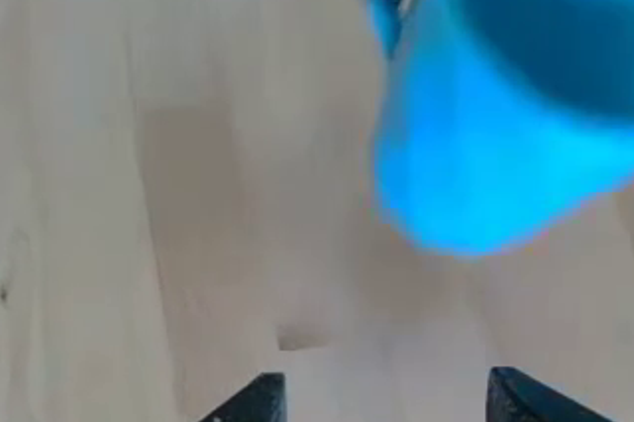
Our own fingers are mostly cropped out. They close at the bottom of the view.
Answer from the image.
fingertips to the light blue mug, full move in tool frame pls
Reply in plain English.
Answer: 6.9cm to the right, 6.2cm up and 13.8cm forward, relative to the hand.
